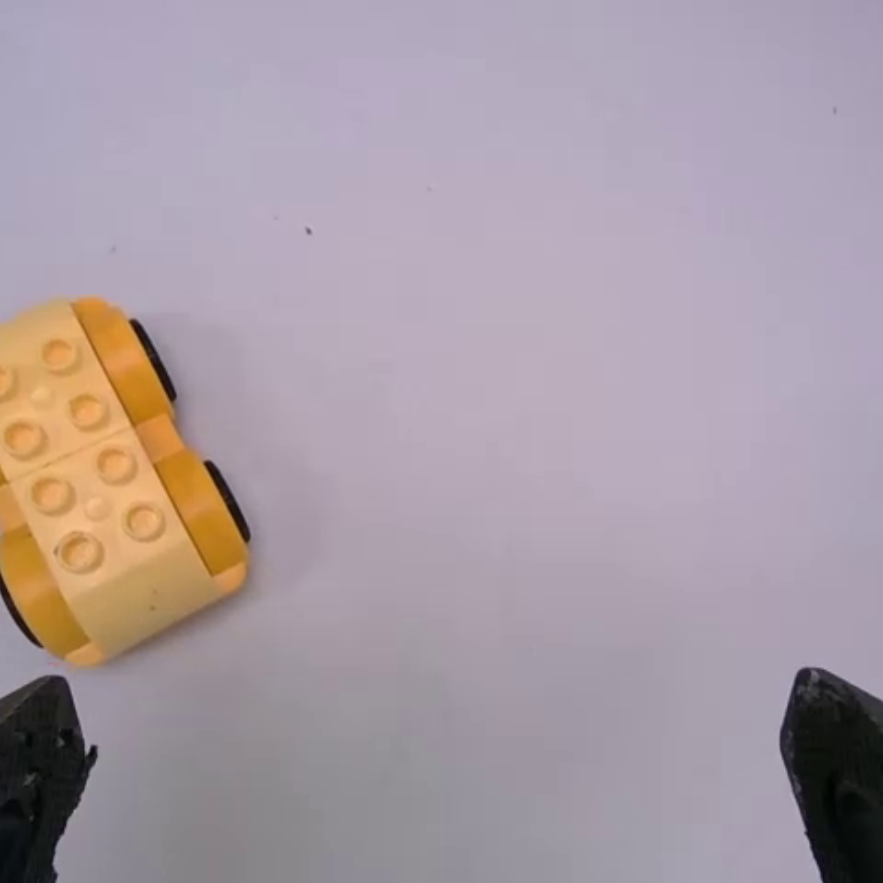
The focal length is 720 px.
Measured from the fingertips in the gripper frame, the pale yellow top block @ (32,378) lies 100mm left, 11mm up and 97mm forward.
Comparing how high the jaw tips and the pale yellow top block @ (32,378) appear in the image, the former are lower.
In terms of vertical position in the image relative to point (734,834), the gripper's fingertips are further up.
